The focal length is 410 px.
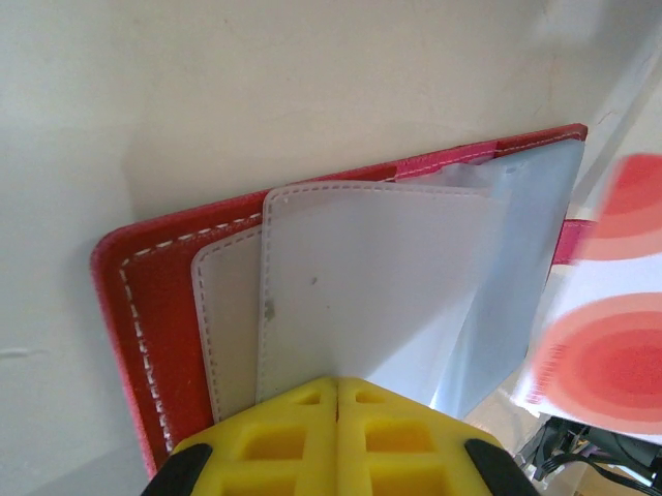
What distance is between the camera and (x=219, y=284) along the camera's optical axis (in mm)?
64

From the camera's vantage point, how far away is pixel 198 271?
0.06 meters

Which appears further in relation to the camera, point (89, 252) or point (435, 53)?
point (435, 53)

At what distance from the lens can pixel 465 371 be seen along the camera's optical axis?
138 millimetres

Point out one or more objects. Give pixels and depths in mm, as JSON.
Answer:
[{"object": "card holder", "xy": [140, 300], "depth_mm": 56}]

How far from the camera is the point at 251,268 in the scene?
0.219 feet

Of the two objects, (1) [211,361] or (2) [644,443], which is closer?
(1) [211,361]

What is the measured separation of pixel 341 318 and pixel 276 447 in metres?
0.03

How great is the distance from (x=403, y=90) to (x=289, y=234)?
0.04 meters

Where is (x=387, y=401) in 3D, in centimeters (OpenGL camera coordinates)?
(1.1, -3.0, -7.8)

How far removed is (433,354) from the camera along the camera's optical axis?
12.3 centimetres

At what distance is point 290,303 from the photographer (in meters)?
0.08

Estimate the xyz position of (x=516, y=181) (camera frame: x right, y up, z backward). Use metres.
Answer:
(0.053, 0.019, -0.117)

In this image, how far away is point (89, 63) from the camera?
0.05 metres

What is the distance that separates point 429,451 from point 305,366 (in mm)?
30

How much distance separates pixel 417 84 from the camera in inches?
3.26

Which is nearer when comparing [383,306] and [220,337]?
[220,337]

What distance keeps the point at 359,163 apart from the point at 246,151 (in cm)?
2.5
